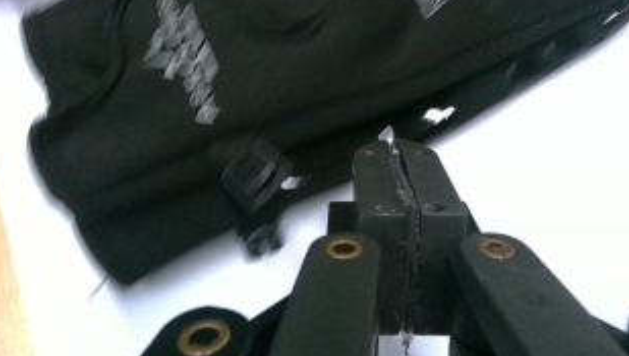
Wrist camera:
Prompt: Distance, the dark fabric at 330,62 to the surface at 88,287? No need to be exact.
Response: About 10 centimetres apart.

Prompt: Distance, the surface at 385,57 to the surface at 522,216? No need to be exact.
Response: About 6 centimetres apart.

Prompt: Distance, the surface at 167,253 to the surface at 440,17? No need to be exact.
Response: About 11 centimetres apart.

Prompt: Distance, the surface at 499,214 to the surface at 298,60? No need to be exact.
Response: About 7 centimetres apart.

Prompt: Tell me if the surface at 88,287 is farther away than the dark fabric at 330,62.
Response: yes

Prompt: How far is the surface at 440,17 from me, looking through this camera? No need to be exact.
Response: Roughly 13 centimetres.

